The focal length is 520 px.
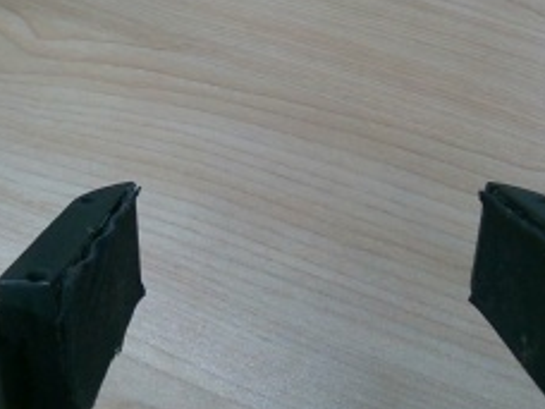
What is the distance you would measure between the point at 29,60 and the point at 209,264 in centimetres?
12.9

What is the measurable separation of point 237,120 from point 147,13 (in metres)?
0.08

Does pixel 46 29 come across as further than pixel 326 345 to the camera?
Yes

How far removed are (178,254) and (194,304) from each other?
0.02 meters

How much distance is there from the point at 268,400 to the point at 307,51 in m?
0.14

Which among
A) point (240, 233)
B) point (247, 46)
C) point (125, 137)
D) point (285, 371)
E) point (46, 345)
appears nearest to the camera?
point (46, 345)

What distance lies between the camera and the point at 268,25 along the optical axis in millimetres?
231

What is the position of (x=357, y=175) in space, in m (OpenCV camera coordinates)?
(0.030, -0.010, 0.186)

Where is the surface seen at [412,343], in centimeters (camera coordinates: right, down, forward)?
(4.0, 4.0, 15.3)

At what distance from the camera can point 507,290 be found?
9.2 centimetres

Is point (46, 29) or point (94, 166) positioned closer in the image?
point (94, 166)

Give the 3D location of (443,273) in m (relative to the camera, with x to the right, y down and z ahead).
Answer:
(0.054, 0.022, 0.165)

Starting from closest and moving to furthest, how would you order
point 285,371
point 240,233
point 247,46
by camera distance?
point 285,371 < point 240,233 < point 247,46

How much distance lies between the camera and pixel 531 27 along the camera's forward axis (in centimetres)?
22.9

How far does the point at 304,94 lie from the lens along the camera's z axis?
0.680 feet

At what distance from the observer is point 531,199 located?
90 millimetres

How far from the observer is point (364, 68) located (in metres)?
0.22

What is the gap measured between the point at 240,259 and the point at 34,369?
0.334 ft

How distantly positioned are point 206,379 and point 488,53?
17.4 centimetres

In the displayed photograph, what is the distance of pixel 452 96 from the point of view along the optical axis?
0.21 metres

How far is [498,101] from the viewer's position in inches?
8.04

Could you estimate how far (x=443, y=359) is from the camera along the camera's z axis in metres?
0.15

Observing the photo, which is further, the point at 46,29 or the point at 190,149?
the point at 46,29
